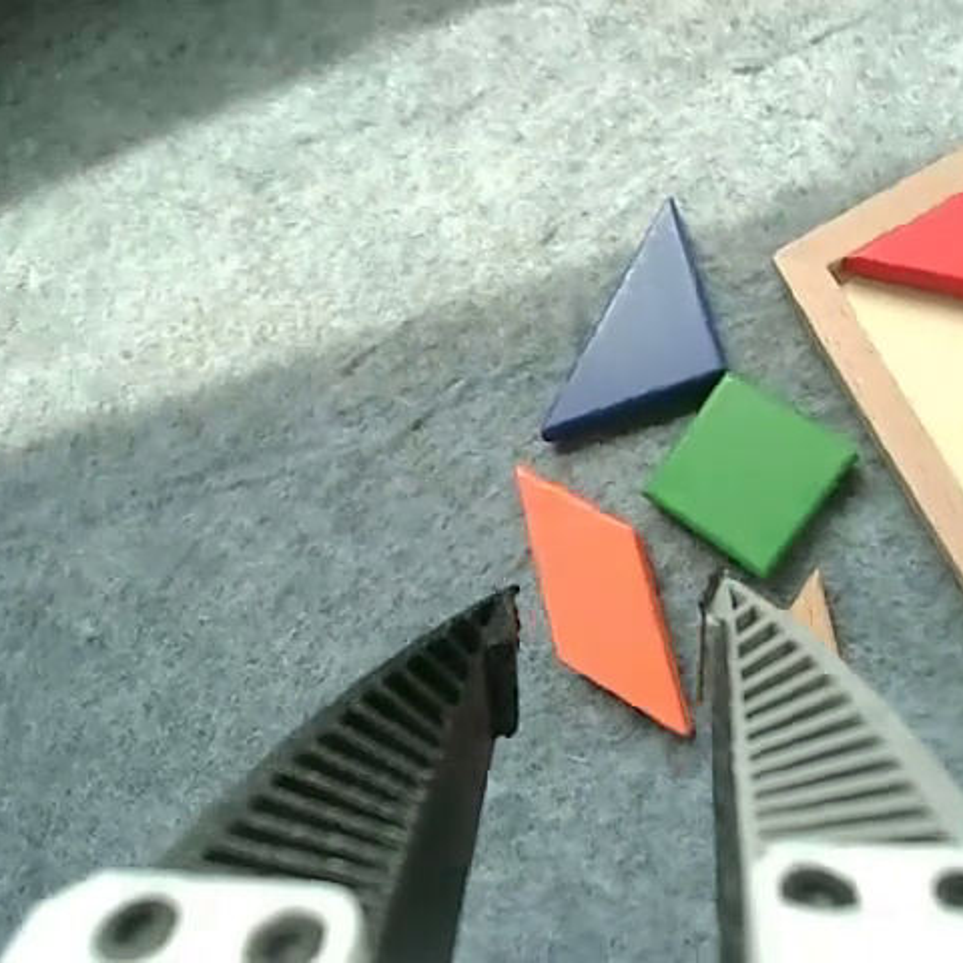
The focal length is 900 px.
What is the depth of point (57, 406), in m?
0.273
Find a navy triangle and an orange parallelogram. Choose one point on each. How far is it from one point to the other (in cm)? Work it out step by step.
Navy triangle: at (638, 332), depth ≈ 21.7 cm
Orange parallelogram: at (604, 596), depth ≈ 20.8 cm
Difference across the image ≈ 6.3 cm
Depth difference = 21.7 − 20.8 = 0.9 cm
Distance = √(difference across the image² + depth difference²) = √(6.3² + 0.9²) = 6.4 cm
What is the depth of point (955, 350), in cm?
20.3
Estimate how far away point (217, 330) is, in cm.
26.2
